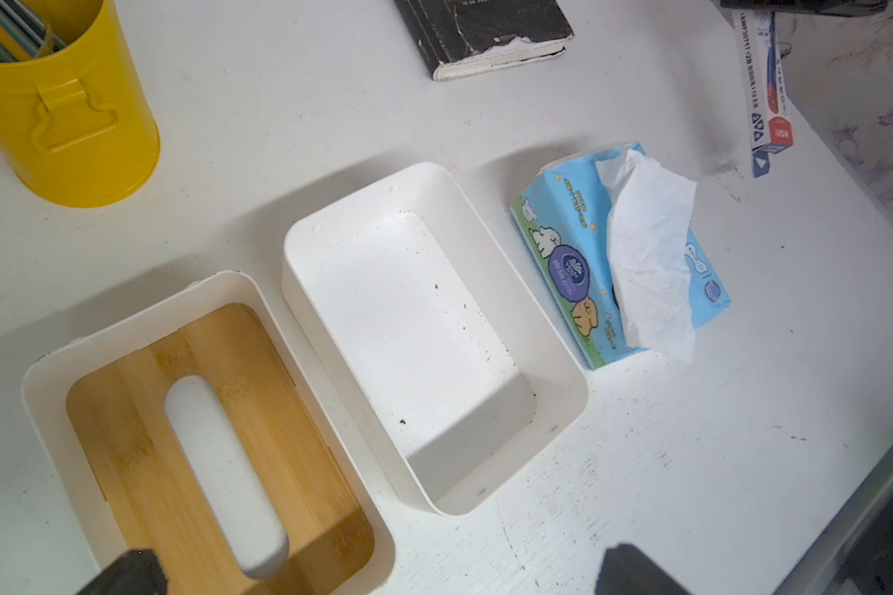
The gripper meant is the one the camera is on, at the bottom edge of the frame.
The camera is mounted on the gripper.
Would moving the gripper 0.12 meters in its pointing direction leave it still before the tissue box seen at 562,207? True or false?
true
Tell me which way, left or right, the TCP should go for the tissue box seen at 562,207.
right
